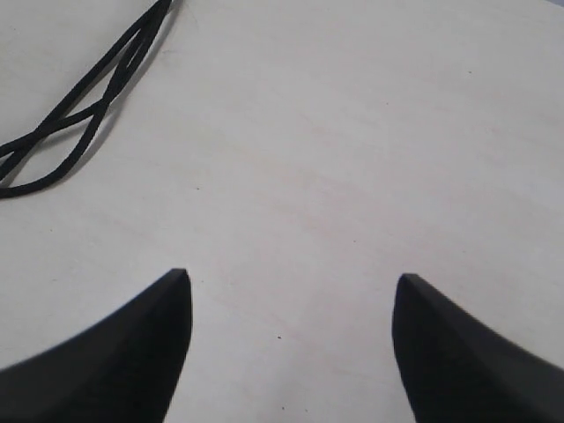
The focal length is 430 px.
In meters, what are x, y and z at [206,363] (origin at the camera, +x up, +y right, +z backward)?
(-0.098, -0.043, -0.254)

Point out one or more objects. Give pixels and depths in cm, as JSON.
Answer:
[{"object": "table", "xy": [352, 159], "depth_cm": 33.7}]

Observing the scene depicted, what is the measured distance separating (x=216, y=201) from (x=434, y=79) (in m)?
0.227

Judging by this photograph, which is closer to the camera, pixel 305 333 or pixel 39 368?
pixel 39 368

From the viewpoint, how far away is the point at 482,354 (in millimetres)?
77

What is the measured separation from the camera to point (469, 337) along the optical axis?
0.084 m

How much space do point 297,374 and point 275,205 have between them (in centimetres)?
11.2

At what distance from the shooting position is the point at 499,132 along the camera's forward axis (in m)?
0.368

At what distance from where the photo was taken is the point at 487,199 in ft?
1.095

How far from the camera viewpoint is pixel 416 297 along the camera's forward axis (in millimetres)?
102

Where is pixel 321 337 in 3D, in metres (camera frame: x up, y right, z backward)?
(-0.087, 0.025, -0.269)

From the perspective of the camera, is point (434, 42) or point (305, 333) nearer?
point (305, 333)

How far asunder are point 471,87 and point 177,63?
25.6 centimetres

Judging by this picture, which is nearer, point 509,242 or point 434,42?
point 509,242

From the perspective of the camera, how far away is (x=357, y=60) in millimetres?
389

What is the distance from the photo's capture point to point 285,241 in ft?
0.973

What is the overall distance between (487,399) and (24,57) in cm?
38.7

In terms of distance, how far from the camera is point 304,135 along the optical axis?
342mm
